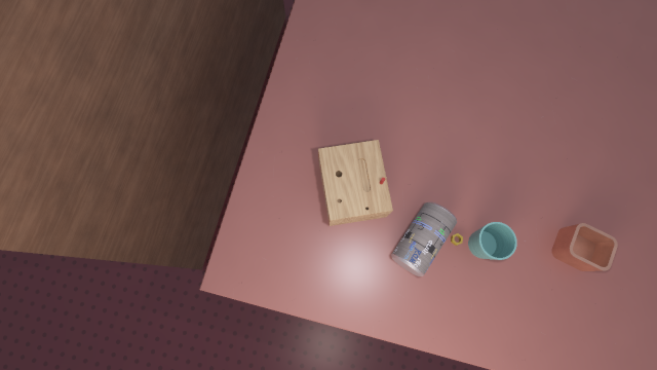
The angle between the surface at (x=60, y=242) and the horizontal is 90°.
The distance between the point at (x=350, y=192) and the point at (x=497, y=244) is 29.5 cm.
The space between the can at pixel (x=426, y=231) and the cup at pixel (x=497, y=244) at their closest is 3.8 cm.
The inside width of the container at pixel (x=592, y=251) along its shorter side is 5.4 cm.
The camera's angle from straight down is 14°.
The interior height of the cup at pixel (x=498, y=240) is 6.3 cm.
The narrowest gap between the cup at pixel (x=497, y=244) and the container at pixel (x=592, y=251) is 9.9 cm.
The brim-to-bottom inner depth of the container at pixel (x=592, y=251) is 4.9 cm.
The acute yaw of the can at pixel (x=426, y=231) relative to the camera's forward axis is 32°.
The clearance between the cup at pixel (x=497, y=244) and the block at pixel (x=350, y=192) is 15.3 cm.
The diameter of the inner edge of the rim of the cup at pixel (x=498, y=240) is 5.8 cm.
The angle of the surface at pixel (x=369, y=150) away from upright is 90°.
